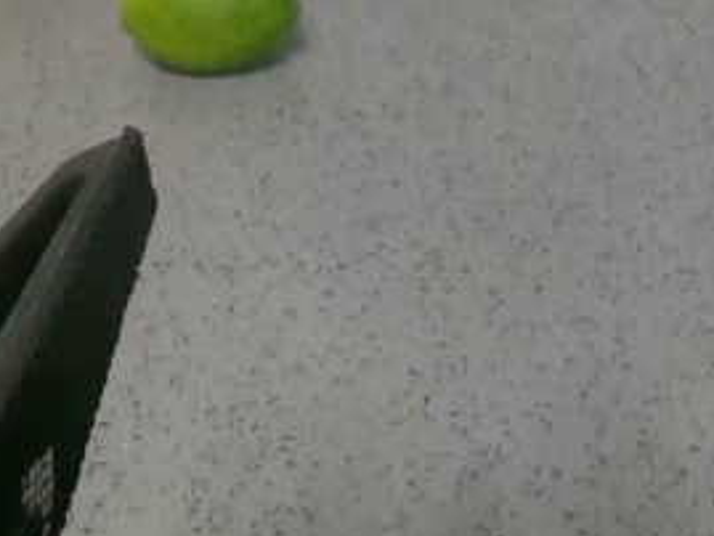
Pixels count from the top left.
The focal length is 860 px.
<question>which one is more distant the spot at (710, 500) or the spot at (675, 107)</question>
<answer>the spot at (675, 107)</answer>
<question>which one is more distant the spot at (349, 258) or the spot at (86, 264)</question>
<answer>the spot at (349, 258)</answer>
<question>which one is more distant the spot at (285, 30) or the spot at (234, 412)</question>
<answer>the spot at (285, 30)</answer>
<question>How much distance separates the camera from the spot at (670, 102)?</question>
<answer>40.3 cm</answer>
<question>What is the distance between the spot at (710, 500) and the spot at (675, 107), measured point to point?</question>
<answer>20.1 cm</answer>
